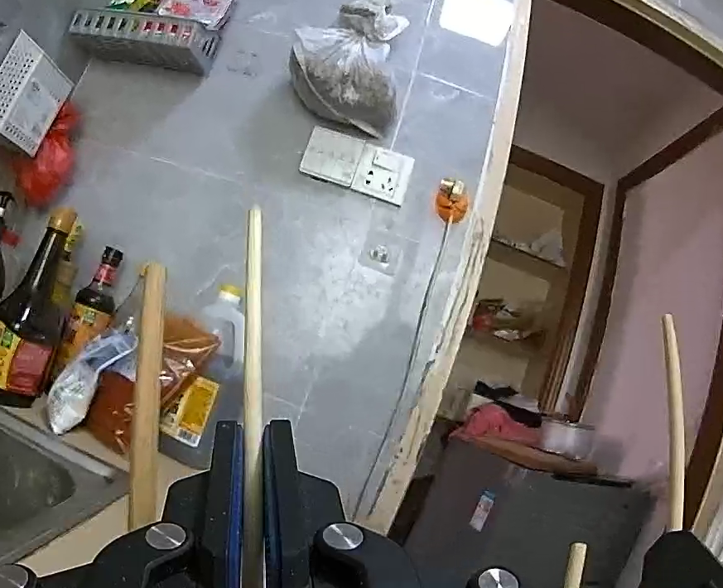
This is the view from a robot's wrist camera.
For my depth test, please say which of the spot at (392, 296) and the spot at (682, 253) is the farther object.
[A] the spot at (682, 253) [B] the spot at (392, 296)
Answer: A
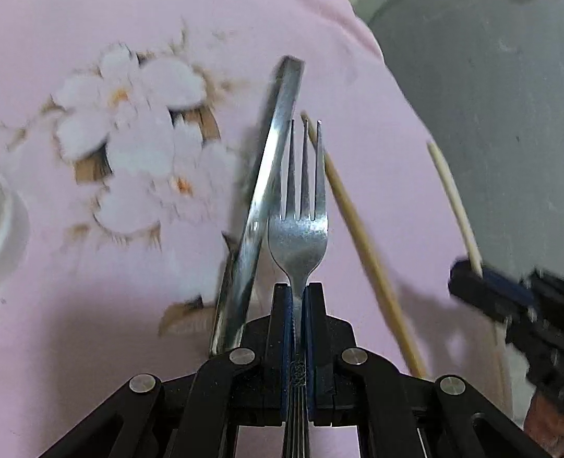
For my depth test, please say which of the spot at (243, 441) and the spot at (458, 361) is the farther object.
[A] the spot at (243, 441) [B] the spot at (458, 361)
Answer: B
